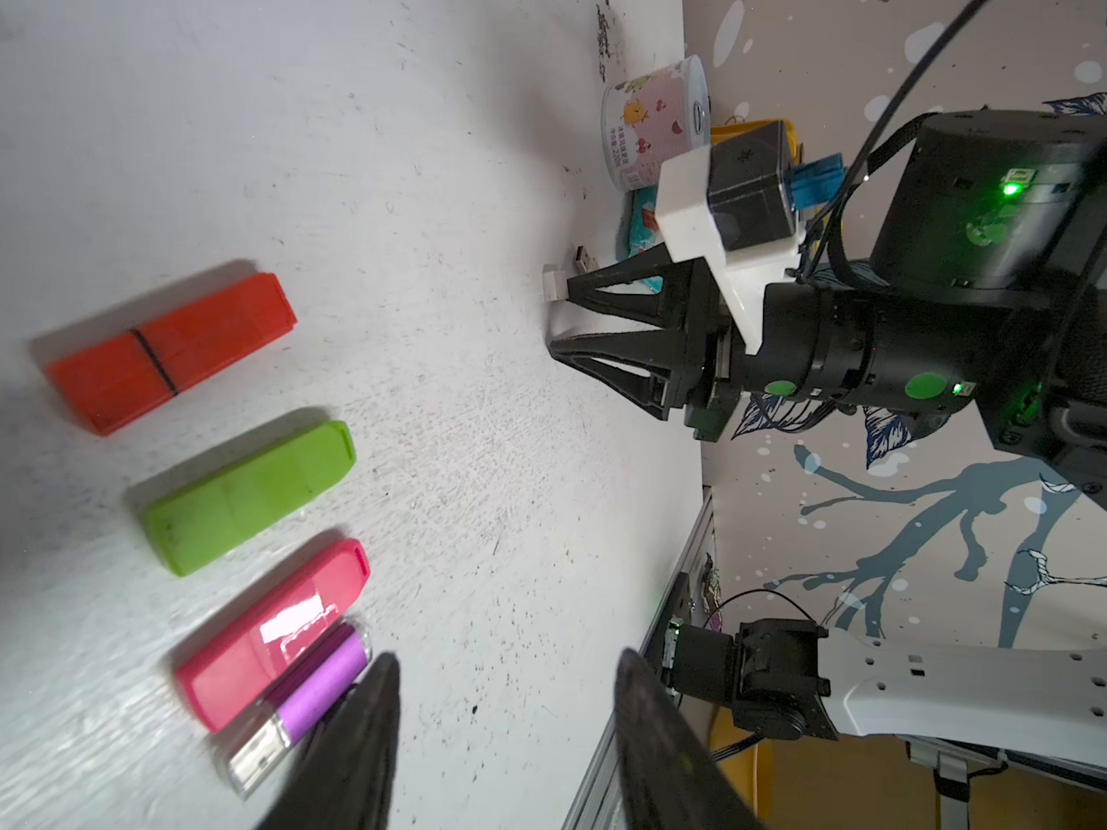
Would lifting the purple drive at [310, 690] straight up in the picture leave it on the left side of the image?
yes

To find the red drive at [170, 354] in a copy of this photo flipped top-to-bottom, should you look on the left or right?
left

